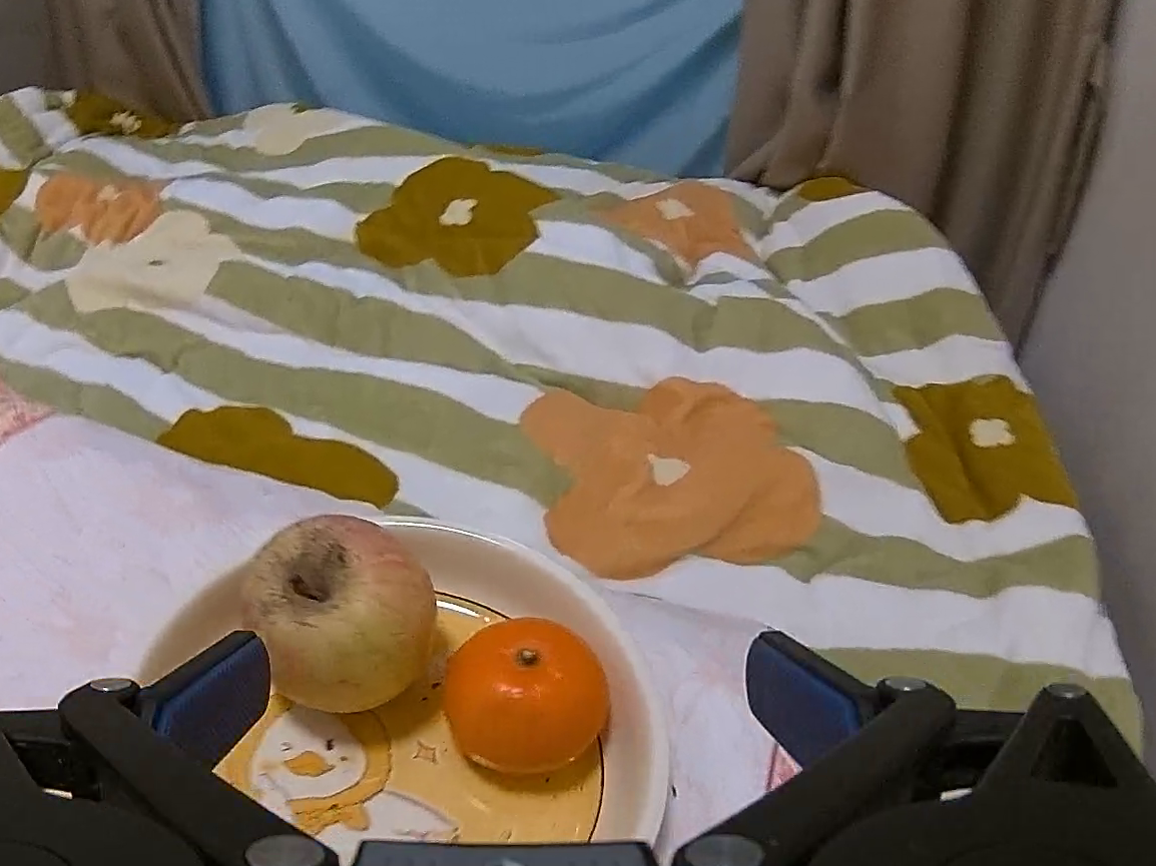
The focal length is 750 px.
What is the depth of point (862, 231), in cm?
90.1
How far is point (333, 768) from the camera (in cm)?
25.7
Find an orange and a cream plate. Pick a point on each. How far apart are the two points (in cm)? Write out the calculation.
Orange: pixel (527, 688), depth ≈ 24.1 cm
Cream plate: pixel (343, 779), depth ≈ 25.4 cm
Difference in the image plane ≈ 7.9 cm
Depth difference = 25.4 - 24.1 = 1.3 cm
Total distance = √(difference in the image plane² + depth difference²) = √(7.9² + 1.3²) = 8.0 cm
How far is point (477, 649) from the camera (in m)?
0.255
